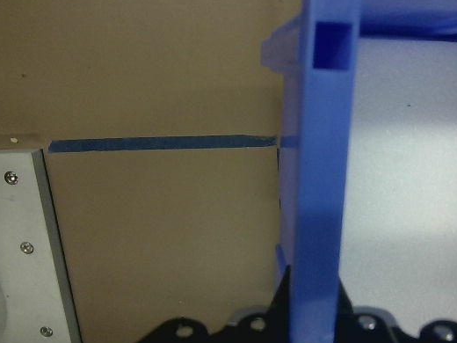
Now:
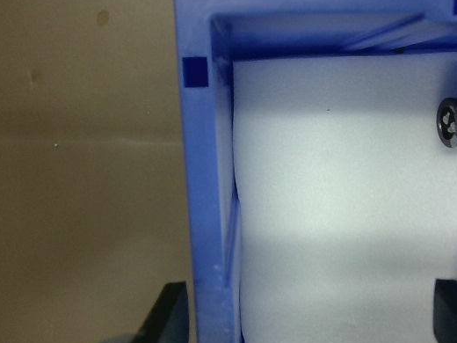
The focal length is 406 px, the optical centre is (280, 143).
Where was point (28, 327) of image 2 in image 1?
out of view
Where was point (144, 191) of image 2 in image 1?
out of view
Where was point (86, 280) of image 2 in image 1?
out of view
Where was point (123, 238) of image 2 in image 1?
out of view
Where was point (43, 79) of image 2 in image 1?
out of view
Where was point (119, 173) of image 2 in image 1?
out of view
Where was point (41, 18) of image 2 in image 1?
out of view
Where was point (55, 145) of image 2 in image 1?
out of view
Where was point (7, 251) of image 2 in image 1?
out of view
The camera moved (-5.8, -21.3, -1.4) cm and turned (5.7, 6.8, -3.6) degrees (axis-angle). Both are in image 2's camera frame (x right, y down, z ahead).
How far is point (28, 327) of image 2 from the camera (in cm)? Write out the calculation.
Match in image 1: out of view, so can't triangulate
Depth by eye ≈ 28.9 cm
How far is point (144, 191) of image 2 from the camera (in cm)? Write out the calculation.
Match in image 1: out of view, so can't triangulate
Depth by eye ≈ 27.8 cm
